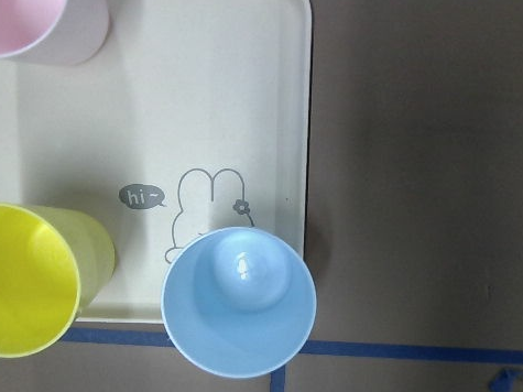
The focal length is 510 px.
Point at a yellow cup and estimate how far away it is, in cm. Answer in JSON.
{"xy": [15, 279], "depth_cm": 29.6}
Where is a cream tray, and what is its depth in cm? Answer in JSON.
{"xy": [225, 109], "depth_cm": 31.2}
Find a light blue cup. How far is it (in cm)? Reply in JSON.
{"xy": [237, 300], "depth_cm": 32.5}
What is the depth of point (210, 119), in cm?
31.3
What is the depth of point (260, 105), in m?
0.312
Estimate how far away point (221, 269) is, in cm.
32.3
